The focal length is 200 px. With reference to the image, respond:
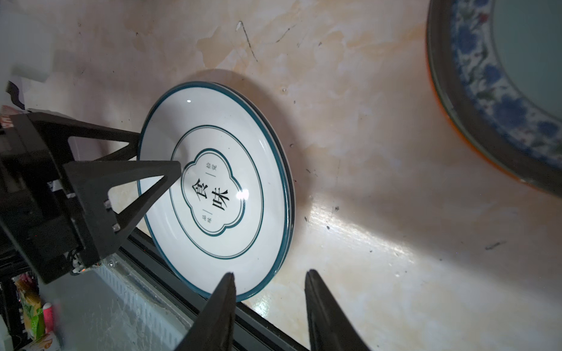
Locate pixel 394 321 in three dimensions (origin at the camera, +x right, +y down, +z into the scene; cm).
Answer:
(7.6, 9.2, 14.5)

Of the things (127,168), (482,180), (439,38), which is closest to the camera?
(439,38)

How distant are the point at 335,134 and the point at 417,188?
5.7 cm

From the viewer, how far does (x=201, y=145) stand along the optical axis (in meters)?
0.181

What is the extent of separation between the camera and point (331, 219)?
0.152m

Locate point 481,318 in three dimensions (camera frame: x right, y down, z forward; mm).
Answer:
(113, 75, 124)

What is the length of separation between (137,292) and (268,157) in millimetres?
297

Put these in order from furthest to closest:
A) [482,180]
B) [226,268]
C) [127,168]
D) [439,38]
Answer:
[226,268], [127,168], [482,180], [439,38]

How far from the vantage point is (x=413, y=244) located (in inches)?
5.20

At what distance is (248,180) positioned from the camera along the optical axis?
0.164m

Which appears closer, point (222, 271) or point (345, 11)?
point (345, 11)

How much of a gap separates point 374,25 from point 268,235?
0.147m

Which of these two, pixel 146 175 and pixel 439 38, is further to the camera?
pixel 146 175

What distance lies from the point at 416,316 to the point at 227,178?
0.161 m

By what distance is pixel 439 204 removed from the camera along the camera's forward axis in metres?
0.123

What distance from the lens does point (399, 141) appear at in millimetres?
126

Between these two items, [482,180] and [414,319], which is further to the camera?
[414,319]

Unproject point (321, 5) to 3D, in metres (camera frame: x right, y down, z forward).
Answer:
(0.027, -0.104, 0.130)

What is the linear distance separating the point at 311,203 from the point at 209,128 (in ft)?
0.341

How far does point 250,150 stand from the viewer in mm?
156

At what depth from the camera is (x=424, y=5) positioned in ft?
0.360

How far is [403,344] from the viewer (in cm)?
14.5
